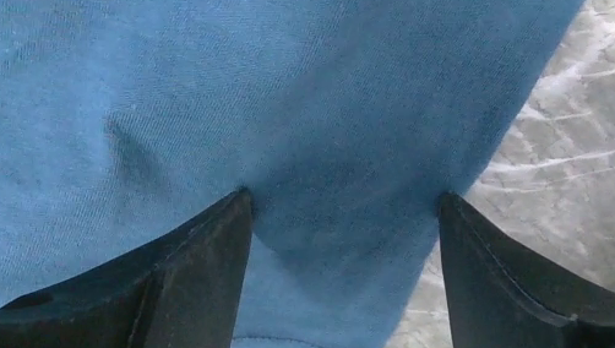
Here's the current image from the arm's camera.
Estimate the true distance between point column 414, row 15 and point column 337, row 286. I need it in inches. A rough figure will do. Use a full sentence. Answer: The vector from point column 414, row 15 to point column 337, row 286 has a length of 3 inches.
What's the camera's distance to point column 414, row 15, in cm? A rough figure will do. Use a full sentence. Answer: Point column 414, row 15 appears at a camera distance of 12 centimetres.
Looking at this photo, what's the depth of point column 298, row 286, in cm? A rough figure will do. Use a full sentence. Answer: From where the picture was taken, point column 298, row 286 is about 17 centimetres away.
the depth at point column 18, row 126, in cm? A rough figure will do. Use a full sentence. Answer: Point column 18, row 126 lies at roughly 15 centimetres from the camera.
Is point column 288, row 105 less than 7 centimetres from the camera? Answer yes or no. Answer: No.
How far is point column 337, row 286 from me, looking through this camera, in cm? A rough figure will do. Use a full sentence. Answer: In this image, the depth of point column 337, row 286 is roughly 17 centimetres.
